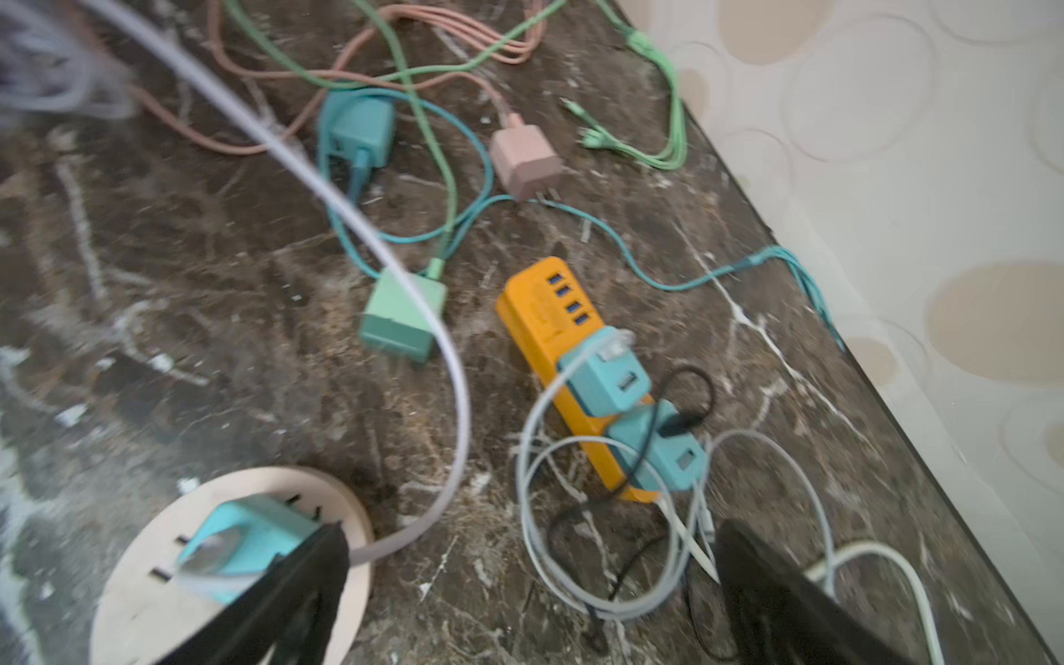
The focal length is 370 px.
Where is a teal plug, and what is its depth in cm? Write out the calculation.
Location: (611, 382)
Endpoints: (587, 338), (630, 409)
Size in the image = sqrt((630 - 587)^2 + (409 - 338)^2) = 83 px
Physical size ≈ 4.1 cm
Distance from the camera = focal length * physical size / size in the image = 370 * 4.1 / 83 = 18.3 cm
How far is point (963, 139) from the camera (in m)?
0.29
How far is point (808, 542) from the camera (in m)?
0.29
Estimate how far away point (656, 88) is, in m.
0.39
